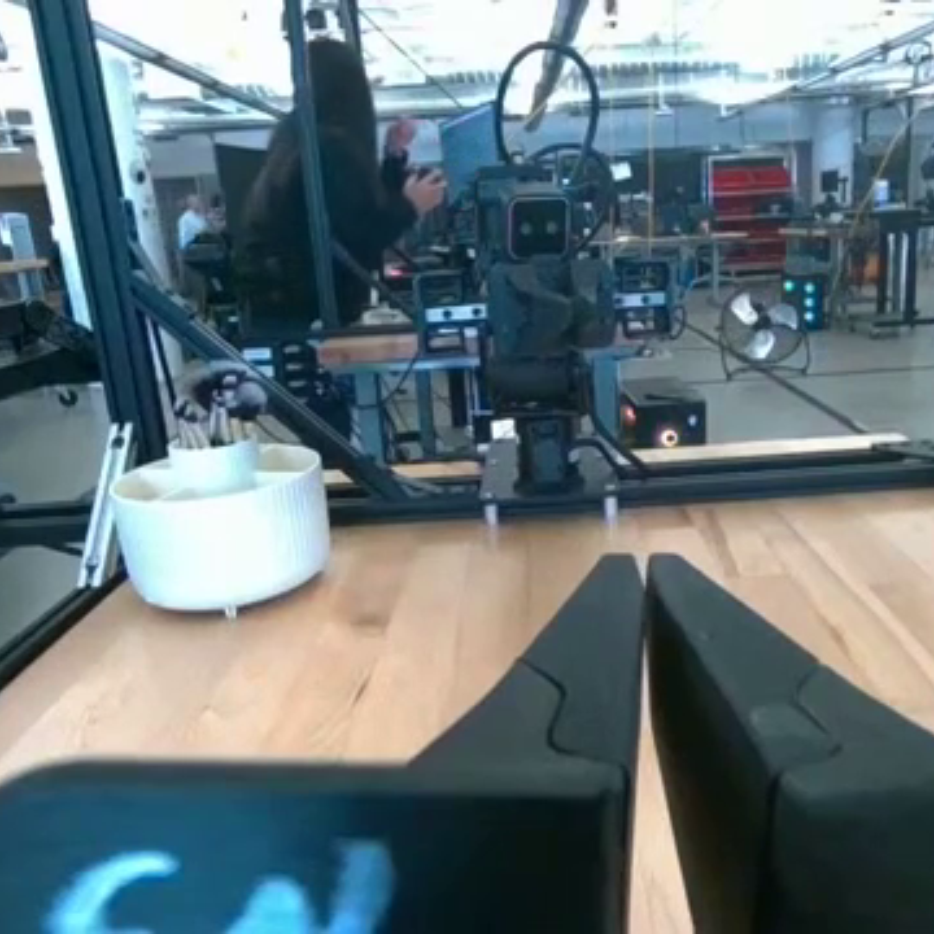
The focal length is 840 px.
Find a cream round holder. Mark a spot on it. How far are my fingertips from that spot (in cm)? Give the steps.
Where the fingertips would meet: at (641, 610), depth ~ 10.9 cm
Cream round holder: at (221, 548), depth ~ 57.2 cm
Forward = object depth - fingertip depth = 57.2 - 10.9 = 46.3 cm
Right of the fingertips ~ -24.1 cm
Down from the fingertips ~ 3.7 cm
Straight-line distance = sqrt(forward**2 + right**2 + down**2) = sqrt(46.3**2 + (-24.1)**2 + 3.7**2) = 52.3 cm
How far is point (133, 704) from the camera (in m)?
0.493
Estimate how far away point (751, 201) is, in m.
4.028
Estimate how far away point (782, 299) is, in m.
4.075
